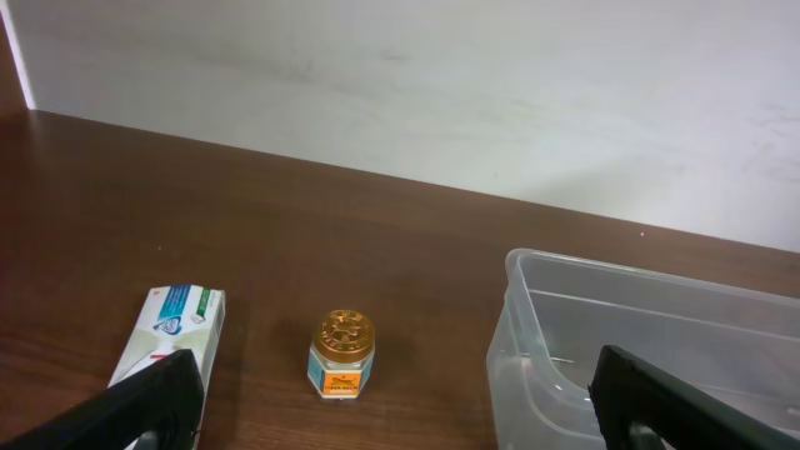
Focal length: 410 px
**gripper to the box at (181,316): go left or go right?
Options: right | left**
left

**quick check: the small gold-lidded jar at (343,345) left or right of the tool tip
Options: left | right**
left

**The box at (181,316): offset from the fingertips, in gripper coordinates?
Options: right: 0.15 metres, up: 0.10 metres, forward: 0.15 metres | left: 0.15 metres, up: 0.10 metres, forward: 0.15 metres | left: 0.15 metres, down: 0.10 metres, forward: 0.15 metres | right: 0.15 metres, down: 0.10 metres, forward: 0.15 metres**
left: 0.15 metres, down: 0.10 metres, forward: 0.15 metres

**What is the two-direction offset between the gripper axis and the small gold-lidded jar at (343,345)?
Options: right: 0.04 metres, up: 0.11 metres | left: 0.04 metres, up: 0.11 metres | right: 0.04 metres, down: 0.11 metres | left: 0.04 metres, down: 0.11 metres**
left: 0.04 metres, down: 0.11 metres

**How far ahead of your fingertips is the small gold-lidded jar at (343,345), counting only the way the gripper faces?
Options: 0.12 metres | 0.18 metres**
0.12 metres

